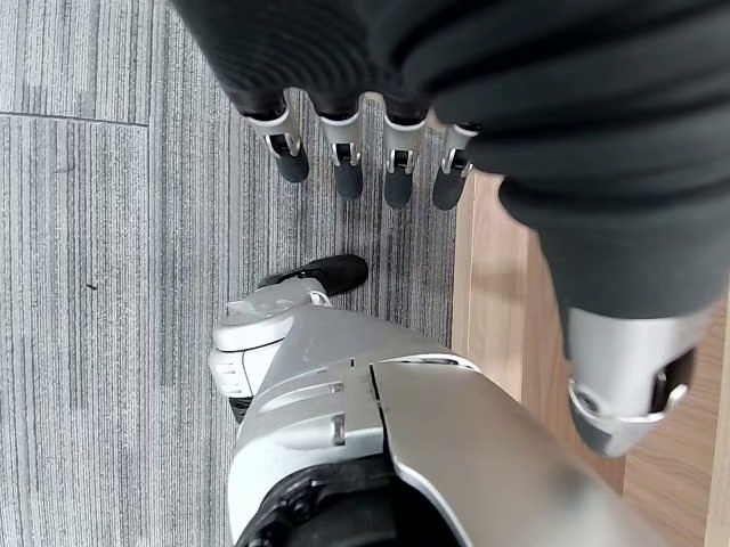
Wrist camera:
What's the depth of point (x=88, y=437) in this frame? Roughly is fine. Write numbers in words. fifty-six centimetres
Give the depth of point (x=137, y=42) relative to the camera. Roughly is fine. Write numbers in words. fifty-four centimetres
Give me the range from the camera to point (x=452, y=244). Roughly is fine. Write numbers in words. sixty-seven centimetres
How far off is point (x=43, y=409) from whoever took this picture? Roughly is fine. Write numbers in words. fifty-five centimetres
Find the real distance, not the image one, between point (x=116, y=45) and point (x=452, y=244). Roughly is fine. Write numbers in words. sixty-one centimetres
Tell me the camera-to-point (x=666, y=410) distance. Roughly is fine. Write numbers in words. seven centimetres
